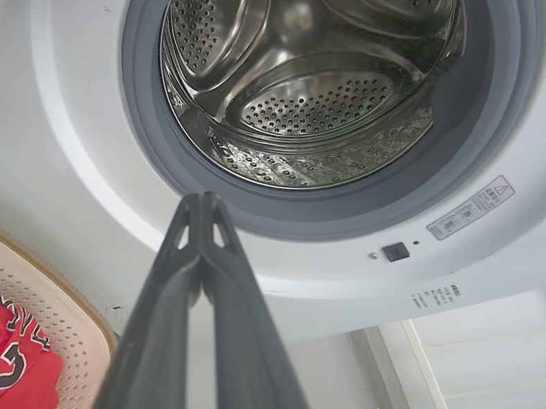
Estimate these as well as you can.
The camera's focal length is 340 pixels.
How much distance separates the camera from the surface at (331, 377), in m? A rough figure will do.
approx. 1.31 m
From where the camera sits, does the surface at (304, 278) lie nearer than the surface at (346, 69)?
yes
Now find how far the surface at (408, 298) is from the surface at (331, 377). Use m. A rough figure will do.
approx. 1.02 m
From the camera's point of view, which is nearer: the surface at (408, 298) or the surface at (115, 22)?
the surface at (115, 22)
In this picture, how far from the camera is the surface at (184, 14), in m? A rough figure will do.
approx. 0.61 m
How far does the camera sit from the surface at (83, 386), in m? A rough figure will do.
approx. 0.40 m
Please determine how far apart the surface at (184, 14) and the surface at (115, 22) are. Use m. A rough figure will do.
approx. 0.40 m
